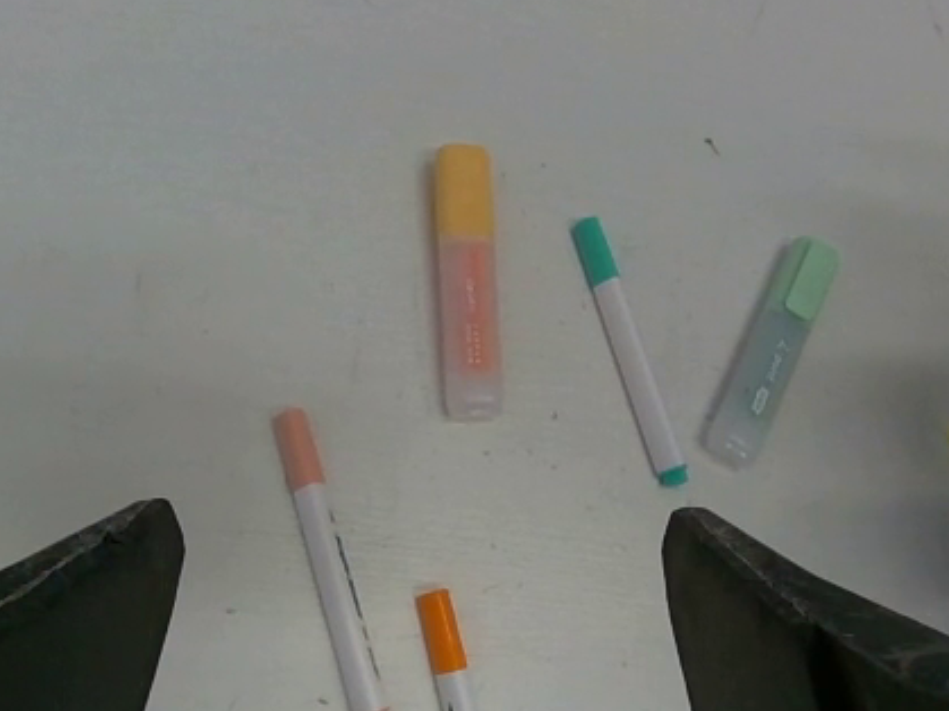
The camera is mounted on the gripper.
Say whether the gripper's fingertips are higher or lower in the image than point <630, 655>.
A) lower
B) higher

B

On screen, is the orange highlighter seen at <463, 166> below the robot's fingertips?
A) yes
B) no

B

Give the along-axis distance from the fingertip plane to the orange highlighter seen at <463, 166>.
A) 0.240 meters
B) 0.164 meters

A

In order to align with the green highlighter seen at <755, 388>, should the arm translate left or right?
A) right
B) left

A

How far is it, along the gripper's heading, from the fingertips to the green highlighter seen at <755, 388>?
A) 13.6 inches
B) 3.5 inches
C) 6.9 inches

C

